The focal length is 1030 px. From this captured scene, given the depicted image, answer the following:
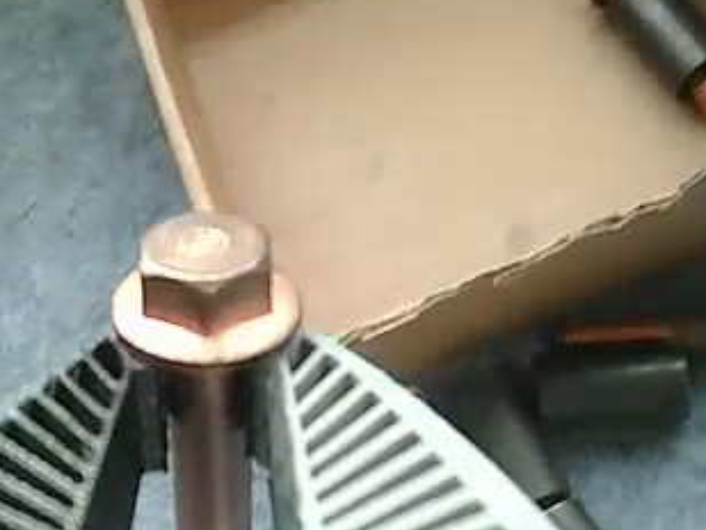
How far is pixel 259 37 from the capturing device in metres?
0.34

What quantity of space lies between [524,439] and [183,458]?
0.491 feet

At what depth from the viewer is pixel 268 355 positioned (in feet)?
0.38

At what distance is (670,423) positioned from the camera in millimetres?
267

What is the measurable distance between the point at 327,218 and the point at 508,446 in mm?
85

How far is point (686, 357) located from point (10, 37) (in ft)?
0.81

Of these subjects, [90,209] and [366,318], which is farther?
[90,209]

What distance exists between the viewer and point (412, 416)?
0.11m

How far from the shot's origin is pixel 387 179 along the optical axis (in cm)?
30.5

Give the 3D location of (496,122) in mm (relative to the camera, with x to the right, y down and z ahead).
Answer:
(42, -42, 306)

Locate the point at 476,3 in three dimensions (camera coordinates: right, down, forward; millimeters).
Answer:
(38, -82, 325)

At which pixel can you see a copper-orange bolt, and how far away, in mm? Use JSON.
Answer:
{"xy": [209, 419], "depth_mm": 118}

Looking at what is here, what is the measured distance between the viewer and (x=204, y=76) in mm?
332

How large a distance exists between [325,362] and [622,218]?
0.14 meters

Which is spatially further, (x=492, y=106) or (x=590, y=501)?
(x=492, y=106)

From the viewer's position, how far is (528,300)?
26.2 cm

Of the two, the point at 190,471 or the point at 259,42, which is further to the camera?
the point at 259,42

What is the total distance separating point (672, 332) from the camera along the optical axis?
0.879ft
